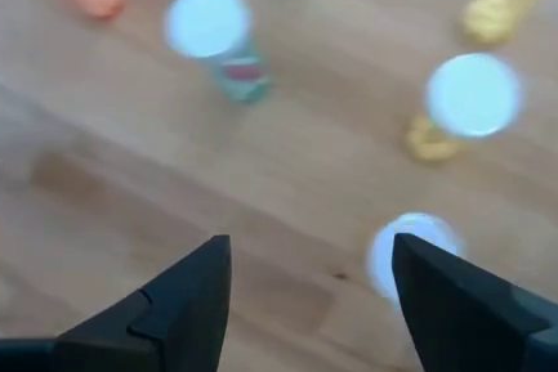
Going straight to the white cap at <472, 90> from the bottle at <209, 12>, does the wrist move toward the image's left or right side? Right
To crop the white cap at <472, 90> out of this picture while leaving the bottle at <209, 12> in, which edge, left or right, should the crop come from? Right
Picture a shutter sliding down over the image from the top. Which gets covered first: the bottle at <209, 12> or the white cap at <472, 90>? The bottle
